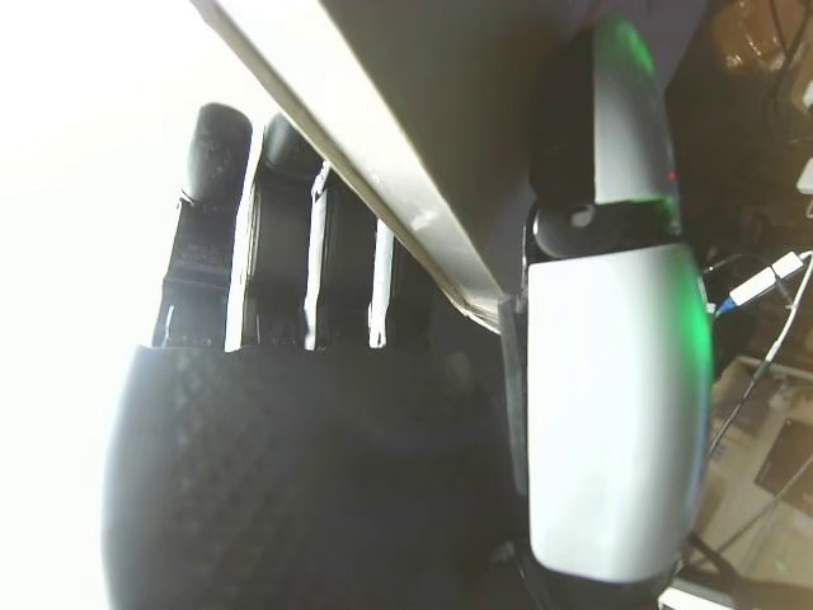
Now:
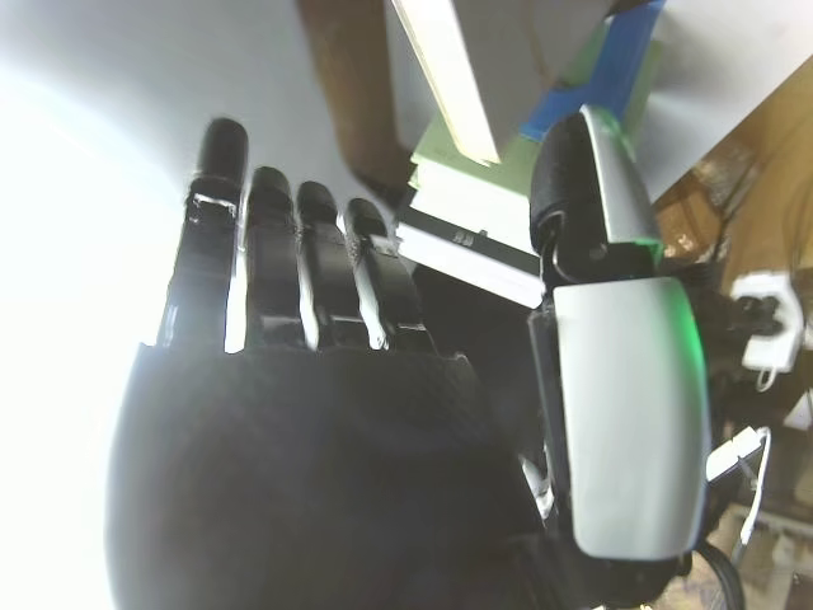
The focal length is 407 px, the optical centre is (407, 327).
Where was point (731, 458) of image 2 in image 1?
[769, 279]
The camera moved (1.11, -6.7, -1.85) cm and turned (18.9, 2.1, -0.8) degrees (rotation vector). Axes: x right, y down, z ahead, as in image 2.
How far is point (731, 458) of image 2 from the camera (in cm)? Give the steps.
In image 1: (769, 279)
Lens distortion: too large to triangulate
Depth by eye ≈ 55.0 cm
